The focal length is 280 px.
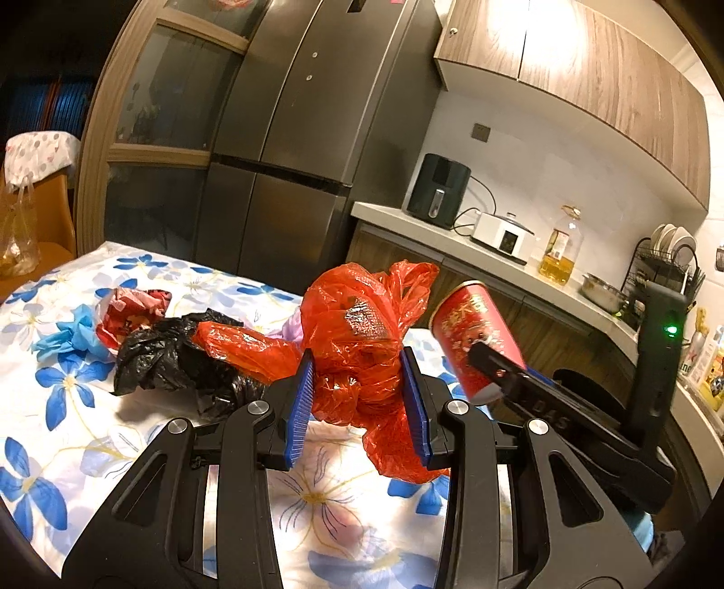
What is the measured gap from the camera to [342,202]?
32.80 inches

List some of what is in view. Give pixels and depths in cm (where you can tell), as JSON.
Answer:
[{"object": "blue glove", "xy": [68, 340]}, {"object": "flowered tablecloth", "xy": [68, 408]}, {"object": "red wrapper", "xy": [131, 308], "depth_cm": 17.6}, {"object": "fridge", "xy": [294, 159], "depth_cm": 81.9}, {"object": "crumpled red plastic bag", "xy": [362, 345], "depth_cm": 10.9}, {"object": "black plastic bag", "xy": [177, 358], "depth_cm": 16.7}]

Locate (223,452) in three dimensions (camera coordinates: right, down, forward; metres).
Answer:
(-0.035, 0.042, 0.055)

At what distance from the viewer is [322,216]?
829 mm

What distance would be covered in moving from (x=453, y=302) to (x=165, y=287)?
1.285 ft

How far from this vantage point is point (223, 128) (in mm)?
936

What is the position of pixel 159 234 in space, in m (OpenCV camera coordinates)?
(-0.911, -0.251, 1.007)

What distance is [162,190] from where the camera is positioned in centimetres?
91.7

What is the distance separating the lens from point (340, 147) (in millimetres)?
751

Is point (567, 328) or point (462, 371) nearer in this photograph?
point (462, 371)

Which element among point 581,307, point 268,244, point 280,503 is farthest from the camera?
point 268,244

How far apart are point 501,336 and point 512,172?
129.1 centimetres

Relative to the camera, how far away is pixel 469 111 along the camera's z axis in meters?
1.123

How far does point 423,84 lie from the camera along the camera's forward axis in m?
0.920

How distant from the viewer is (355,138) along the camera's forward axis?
72.8 cm

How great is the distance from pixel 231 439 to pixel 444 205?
1.137 metres

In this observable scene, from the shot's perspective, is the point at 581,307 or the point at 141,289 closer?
the point at 141,289

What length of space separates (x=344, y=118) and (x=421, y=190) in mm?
483
